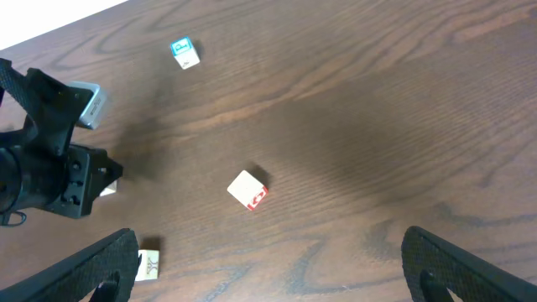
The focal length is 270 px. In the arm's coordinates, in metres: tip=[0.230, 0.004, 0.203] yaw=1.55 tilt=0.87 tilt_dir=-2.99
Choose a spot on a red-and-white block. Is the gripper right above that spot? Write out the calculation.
Red-and-white block: pixel (247, 189)
Going straight down, the gripper lands at: (307, 265)
Gap right in the picture ≈ -0.060 m
Gap up in the picture ≈ 0.078 m
Picture right, in the arm's axes = (cos(yaw), sin(yaw)) = (cos(1.55), sin(1.55)) = (0.021, 1.000)
Picture up, in the arm's axes = (-sin(yaw), cos(yaw)) = (-1.000, 0.021)
Move = gap right * picture right + gap up * picture up = -0.060 * (0.021, 1.000) + 0.078 * (-1.000, 0.021) = (-0.079, -0.058) m
Goal = tip + move = (0.230, 0.004) + (-0.079, -0.058) = (0.151, -0.054) m
Distance to move = sqrt((-0.079)^2 + (-0.058)^2) = 0.098 m
Lined up (within 0.02 m)? 0.098 >= 0.02, so no
